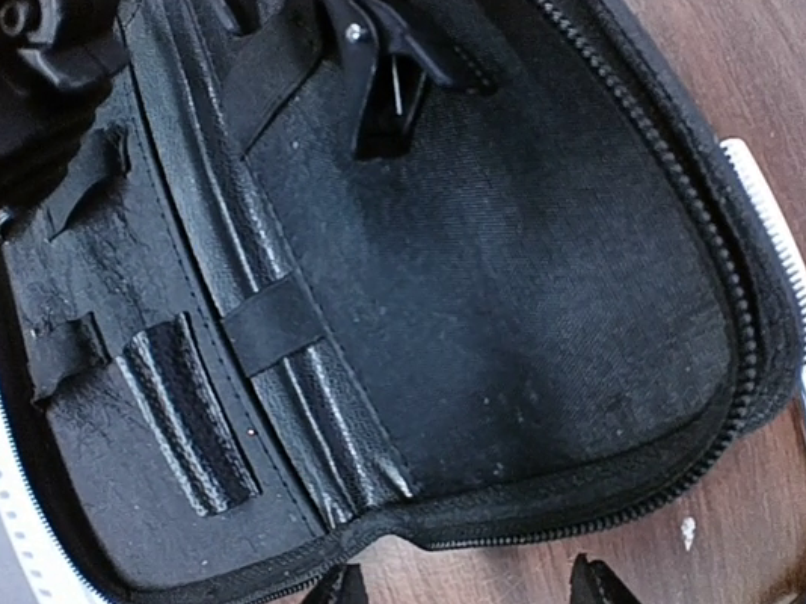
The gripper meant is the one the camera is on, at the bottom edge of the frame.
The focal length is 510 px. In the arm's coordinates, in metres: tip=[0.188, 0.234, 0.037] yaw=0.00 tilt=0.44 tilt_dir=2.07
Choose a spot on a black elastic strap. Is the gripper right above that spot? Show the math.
Black elastic strap: pixel (275, 323)
Spot straight below the gripper: (492, 530)
Gap right in the image ≈ -0.050 m
Gap up in the image ≈ 0.053 m
Image right, in the arm's axes = (cos(yaw), sin(yaw)) = (cos(0.00), sin(0.00)) = (1.000, 0.000)
Image up, in the arm's axes = (-sin(yaw), cos(yaw)) = (0.000, 1.000)
Move = gap right * image right + gap up * image up = -0.050 * (1.000, 0.000) + 0.053 * (0.000, 1.000) = (-0.050, 0.053) m
Goal = tip + move = (0.188, 0.234) + (-0.050, 0.053) = (0.138, 0.287) m
Distance to move = sqrt((-0.050)^2 + 0.053^2) = 0.073 m
Lined up (within 0.02 m)? 0.073 >= 0.02, so no
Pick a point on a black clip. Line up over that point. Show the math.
Black clip: pixel (396, 52)
Spot straight below the gripper: (492, 530)
Gap right in the image ≈ -0.005 m
Gap up in the image ≈ 0.096 m
Image right, in the arm's axes = (cos(yaw), sin(yaw)) = (cos(0.00), sin(0.00)) = (1.000, 0.000)
Image up, in the arm's axes = (-sin(yaw), cos(yaw)) = (0.000, 1.000)
Move = gap right * image right + gap up * image up = -0.005 * (1.000, 0.000) + 0.096 * (0.000, 1.000) = (-0.005, 0.096) m
Goal = tip + move = (0.188, 0.234) + (-0.005, 0.096) = (0.183, 0.330) m
Distance to move = sqrt((-0.005)^2 + 0.096^2) = 0.096 m
Lined up to begin with (within 0.02 m)? 0.096 >= 0.02, so no
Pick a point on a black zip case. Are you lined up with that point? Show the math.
Black zip case: pixel (399, 252)
Spot straight below the gripper: (492, 530)
Gap right in the image ≈ -0.014 m
Gap up in the image ≈ 0.067 m
Image right, in the arm's axes = (cos(yaw), sin(yaw)) = (cos(0.00), sin(0.00)) = (1.000, 0.000)
Image up, in the arm's axes = (-sin(yaw), cos(yaw)) = (0.000, 1.000)
Move = gap right * image right + gap up * image up = -0.014 * (1.000, 0.000) + 0.067 * (0.000, 1.000) = (-0.014, 0.067) m
Goal = tip + move = (0.188, 0.234) + (-0.014, 0.067) = (0.174, 0.301) m
Distance to move = sqrt((-0.014)^2 + 0.067^2) = 0.068 m
Lined up (within 0.02 m)? 0.068 >= 0.02, so no
